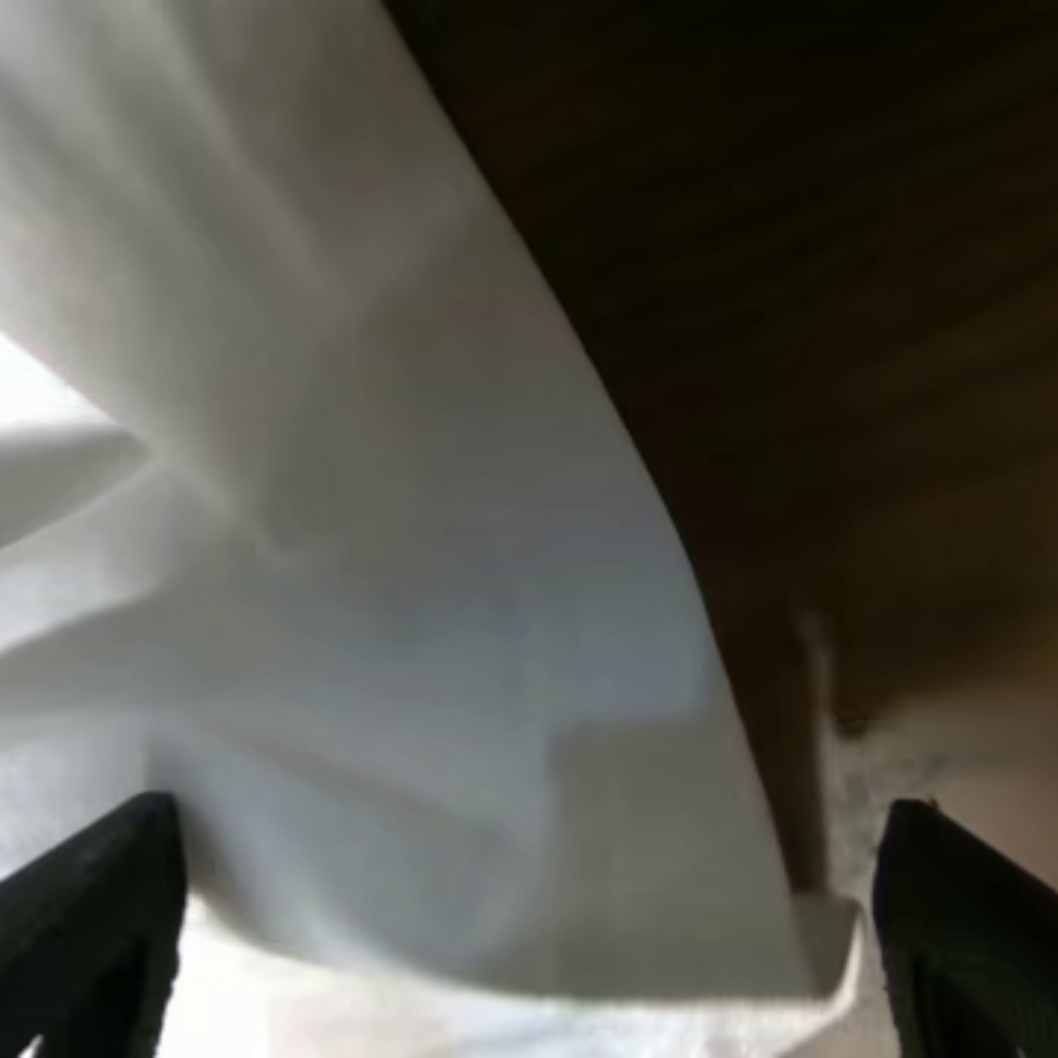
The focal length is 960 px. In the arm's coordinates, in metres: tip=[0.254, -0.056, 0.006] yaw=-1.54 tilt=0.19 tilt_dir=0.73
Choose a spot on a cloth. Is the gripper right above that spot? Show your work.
Cloth: pixel (121, 483)
Spot straight below the gripper: (540, 809)
Error right in the image ≈ -0.045 m
Error up in the image ≈ 0.036 m
Image right, in the arm's axes = (cos(yaw), sin(yaw)) = (cos(-1.54), sin(-1.54)) = (0.031, -1.000)
Image up, in the arm's axes = (-sin(yaw), cos(yaw)) = (1.000, 0.031)
Move = error right × image right + error up × image up = -0.045 × (0.031, -1.000) + 0.036 × (1.000, 0.031) = (0.035, 0.046) m
New position = tip + move = (0.254, -0.056) + (0.035, 0.046) = (0.289, -0.010) m
Distance to move = √(0.035² + 0.046²) = 0.058 m
Lined up (within 0.02 m)? 0.058 ≥ 0.02, so no
